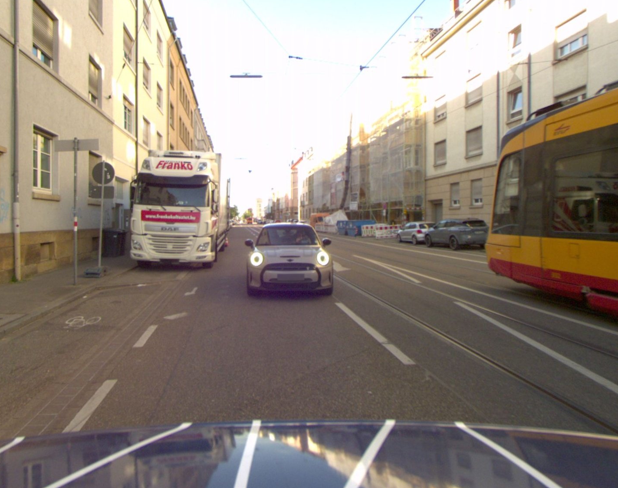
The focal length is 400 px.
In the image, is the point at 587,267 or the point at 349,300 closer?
the point at 587,267

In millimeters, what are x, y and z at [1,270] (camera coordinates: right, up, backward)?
(-6762, -598, -7855)

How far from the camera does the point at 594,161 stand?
621 centimetres

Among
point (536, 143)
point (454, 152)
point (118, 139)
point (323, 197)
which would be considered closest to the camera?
point (536, 143)

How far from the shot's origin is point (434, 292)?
9234 mm

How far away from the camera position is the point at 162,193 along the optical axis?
1119 centimetres

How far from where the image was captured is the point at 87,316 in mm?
6472

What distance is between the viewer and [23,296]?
7418 mm

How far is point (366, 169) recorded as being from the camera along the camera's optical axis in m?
46.4

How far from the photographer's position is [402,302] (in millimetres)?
8095

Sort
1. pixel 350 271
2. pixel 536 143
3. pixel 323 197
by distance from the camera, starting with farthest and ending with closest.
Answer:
pixel 323 197 → pixel 350 271 → pixel 536 143

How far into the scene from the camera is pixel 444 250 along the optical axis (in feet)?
72.5

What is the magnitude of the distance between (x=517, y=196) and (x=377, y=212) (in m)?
35.0

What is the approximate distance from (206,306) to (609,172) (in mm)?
6873

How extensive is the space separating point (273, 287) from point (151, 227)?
18.2ft

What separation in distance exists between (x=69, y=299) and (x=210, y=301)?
2.76 meters

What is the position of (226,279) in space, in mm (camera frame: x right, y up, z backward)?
(-2375, -987, -10856)

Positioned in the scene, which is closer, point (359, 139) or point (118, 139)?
point (118, 139)

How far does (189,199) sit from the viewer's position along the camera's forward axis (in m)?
11.2

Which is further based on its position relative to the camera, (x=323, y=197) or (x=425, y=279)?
(x=323, y=197)

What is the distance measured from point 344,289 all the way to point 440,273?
435 cm

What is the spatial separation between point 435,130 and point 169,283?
26439mm

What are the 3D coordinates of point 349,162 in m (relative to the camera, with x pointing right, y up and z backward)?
(4.21, 9.36, -45.50)
